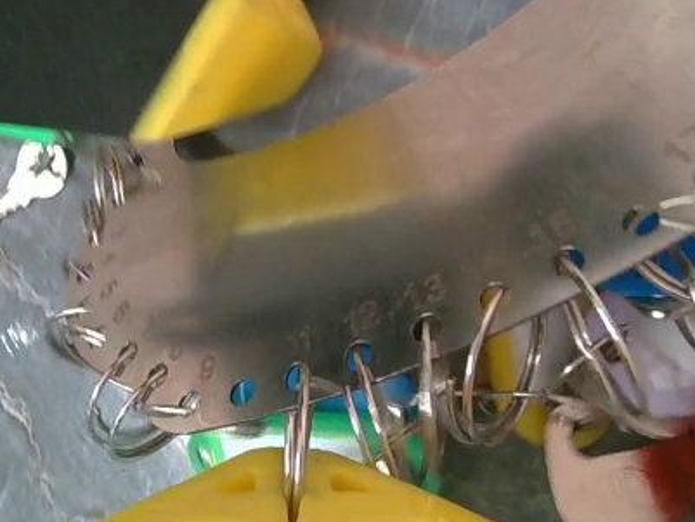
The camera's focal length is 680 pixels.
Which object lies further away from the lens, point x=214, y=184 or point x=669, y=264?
point x=214, y=184
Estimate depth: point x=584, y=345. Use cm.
9.9 centimetres
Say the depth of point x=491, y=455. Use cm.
12.2 centimetres
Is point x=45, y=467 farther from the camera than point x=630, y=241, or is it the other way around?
point x=45, y=467
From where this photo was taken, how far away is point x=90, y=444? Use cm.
14.8 centimetres
